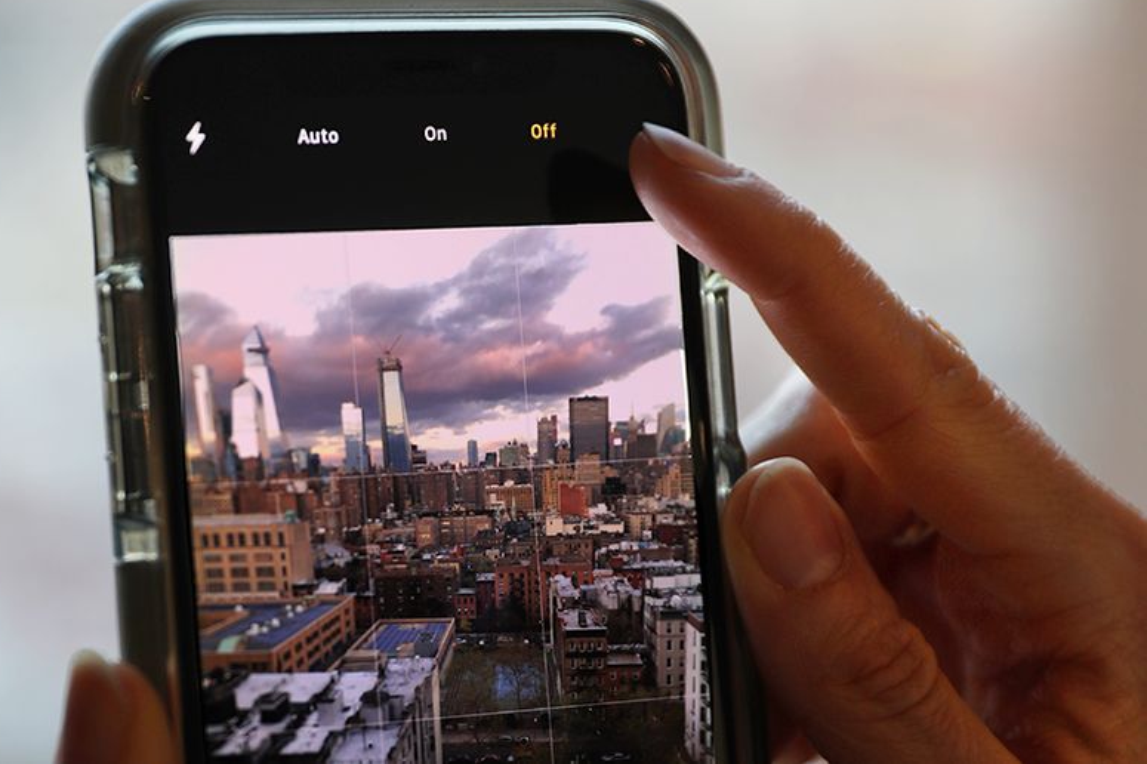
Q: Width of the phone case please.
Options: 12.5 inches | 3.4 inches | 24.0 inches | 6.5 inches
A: 3.4 inches
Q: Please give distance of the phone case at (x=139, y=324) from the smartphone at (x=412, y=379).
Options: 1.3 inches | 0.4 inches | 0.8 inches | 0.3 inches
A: 1.3 inches
